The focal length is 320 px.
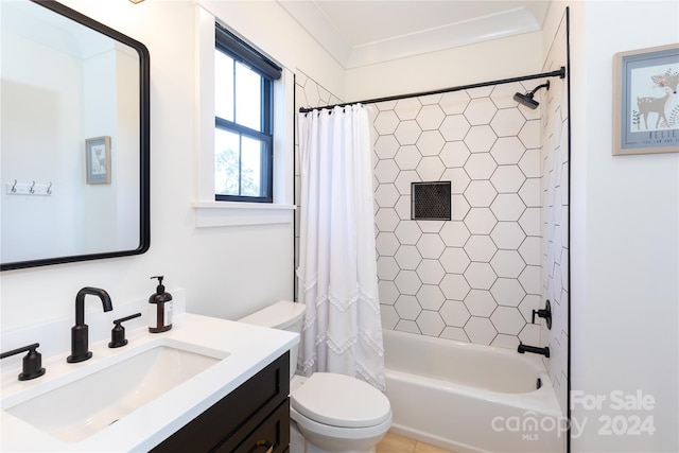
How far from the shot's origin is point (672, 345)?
1133mm

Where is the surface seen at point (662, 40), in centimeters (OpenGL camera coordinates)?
(113, 65, -112)

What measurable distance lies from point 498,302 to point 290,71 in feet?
6.78

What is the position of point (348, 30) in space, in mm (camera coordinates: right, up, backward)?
(66, 1428, -2334)

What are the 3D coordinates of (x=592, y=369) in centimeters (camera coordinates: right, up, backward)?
(97, -55, -123)

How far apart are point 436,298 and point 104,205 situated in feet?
7.00

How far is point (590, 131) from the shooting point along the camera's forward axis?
3.99 ft

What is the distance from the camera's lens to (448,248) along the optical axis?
238 cm

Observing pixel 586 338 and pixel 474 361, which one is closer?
pixel 586 338

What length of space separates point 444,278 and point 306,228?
1.16 metres

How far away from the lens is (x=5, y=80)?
794 millimetres

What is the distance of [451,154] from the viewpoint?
2355 mm

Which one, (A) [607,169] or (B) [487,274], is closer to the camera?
(A) [607,169]

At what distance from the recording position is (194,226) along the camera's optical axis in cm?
134

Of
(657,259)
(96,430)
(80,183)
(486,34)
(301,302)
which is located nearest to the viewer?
(96,430)

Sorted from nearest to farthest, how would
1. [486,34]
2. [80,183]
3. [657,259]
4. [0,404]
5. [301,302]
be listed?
[0,404] < [80,183] < [657,259] < [301,302] < [486,34]

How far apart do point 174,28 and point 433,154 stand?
179 cm

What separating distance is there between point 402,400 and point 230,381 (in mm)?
1424

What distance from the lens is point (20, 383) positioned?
2.48ft

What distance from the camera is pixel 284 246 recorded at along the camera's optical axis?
192 cm

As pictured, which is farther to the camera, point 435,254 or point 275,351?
point 435,254

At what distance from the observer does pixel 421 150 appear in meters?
2.45

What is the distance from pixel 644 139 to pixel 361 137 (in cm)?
118
